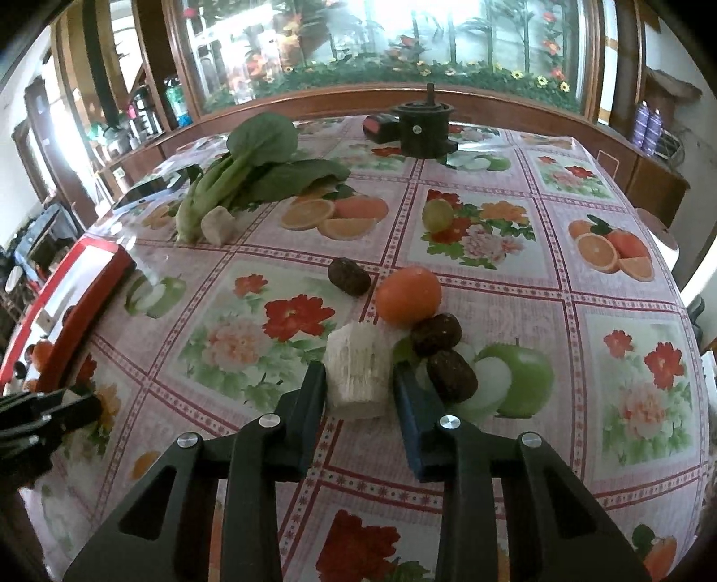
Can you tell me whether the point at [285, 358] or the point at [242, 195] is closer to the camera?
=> The point at [285, 358] is in front.
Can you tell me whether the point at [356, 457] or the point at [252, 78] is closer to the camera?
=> The point at [356, 457] is in front.
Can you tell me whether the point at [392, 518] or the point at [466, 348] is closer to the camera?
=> The point at [392, 518] is in front.
